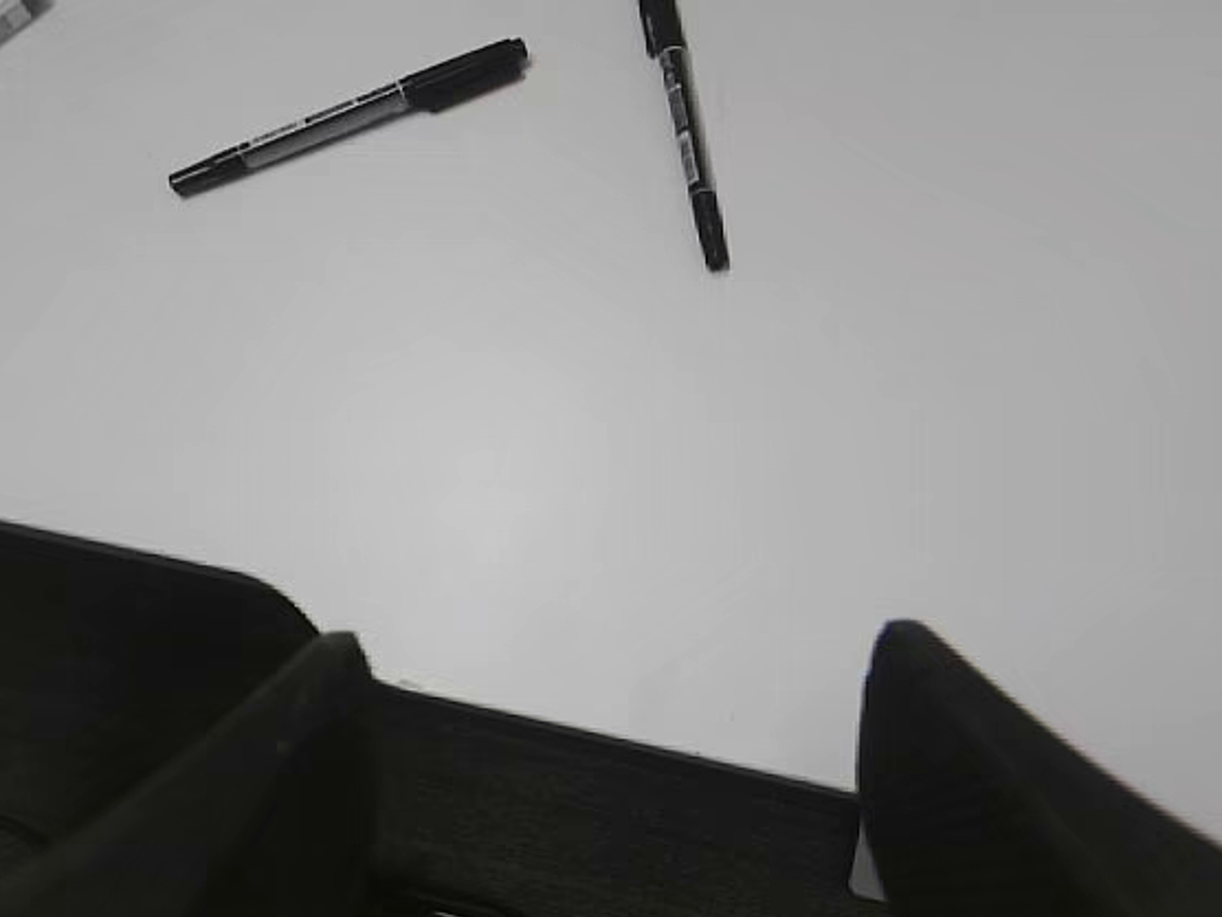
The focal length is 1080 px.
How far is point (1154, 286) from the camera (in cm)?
35.8
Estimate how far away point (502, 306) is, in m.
0.369
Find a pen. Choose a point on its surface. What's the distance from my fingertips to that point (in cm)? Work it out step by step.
Where the fingertips would meet: at (622, 713), depth ≈ 12.1 cm
Pen: at (489, 67), depth ≈ 39.7 cm
Ahead = object depth - fingertip depth = 39.7 - 12.1 = 27.6 cm
Right of the fingertips ≈ -5.2 cm
Down from the fingertips ≈ -17.9 cm
Distance = sqrt(ahead^2 + right^2 + down^2) = sqrt(27.6^2 + (-5.2)^2 + (-17.9)^2) = 33.3 cm
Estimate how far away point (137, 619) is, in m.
1.082
